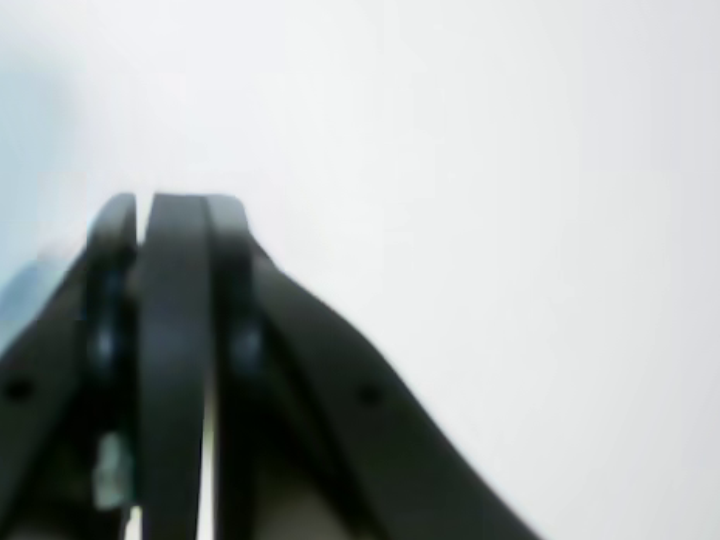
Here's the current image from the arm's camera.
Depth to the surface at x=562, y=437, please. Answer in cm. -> ~24.2 cm.
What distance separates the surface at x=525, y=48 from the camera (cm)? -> ~20.9 cm.
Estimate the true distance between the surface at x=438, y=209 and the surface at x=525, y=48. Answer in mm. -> ~42 mm.
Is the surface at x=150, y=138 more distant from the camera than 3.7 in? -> Yes.
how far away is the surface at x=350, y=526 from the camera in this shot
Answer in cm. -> ~7.1 cm.
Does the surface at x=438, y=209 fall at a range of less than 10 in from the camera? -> Yes.
